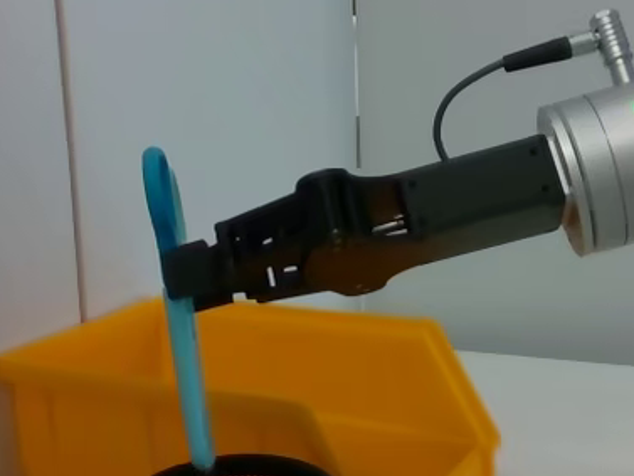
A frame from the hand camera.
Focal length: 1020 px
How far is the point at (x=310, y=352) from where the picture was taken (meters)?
0.565
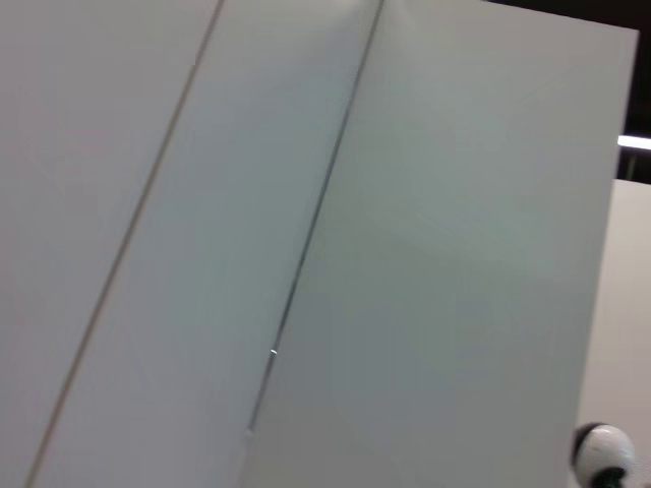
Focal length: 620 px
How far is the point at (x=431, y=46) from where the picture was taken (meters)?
0.869
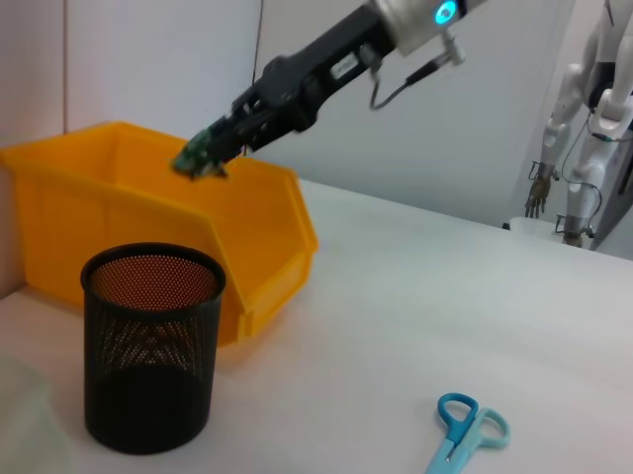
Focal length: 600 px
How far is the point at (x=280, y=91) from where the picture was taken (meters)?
0.414
